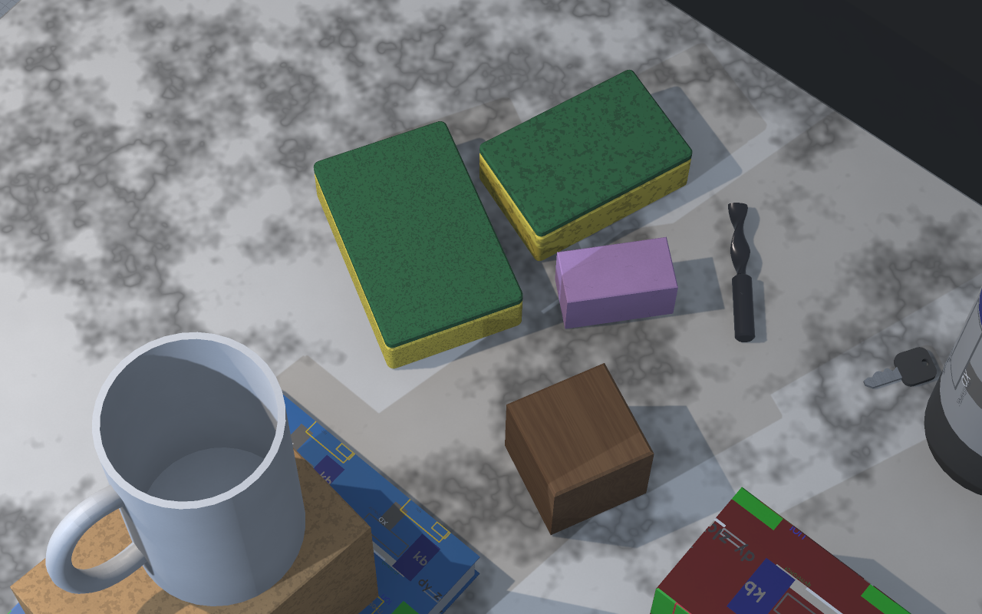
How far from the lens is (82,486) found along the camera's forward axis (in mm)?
1037

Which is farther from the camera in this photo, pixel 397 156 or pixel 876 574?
pixel 397 156

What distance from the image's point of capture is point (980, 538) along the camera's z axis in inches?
40.52

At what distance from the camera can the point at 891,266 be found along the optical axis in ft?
3.60

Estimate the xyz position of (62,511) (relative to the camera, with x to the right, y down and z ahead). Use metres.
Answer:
(-0.209, 0.100, 1.031)

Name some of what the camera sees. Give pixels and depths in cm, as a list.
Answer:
- sponge (584,164): 108.4 cm
- key (906,370): 106.7 cm

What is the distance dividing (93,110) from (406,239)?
198mm

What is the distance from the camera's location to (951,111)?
1.59m

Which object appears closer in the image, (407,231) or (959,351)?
(959,351)

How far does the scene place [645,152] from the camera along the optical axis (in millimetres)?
1088

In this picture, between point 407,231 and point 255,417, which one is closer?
point 255,417

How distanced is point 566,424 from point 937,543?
0.636ft

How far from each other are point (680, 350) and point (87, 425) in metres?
0.30

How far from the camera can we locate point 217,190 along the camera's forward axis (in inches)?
43.84

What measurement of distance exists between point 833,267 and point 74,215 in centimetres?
39.7

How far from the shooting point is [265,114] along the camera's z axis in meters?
1.14

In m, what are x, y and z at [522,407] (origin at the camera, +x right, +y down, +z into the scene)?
(0.015, 0.048, 1.001)

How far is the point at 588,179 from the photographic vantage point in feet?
3.54
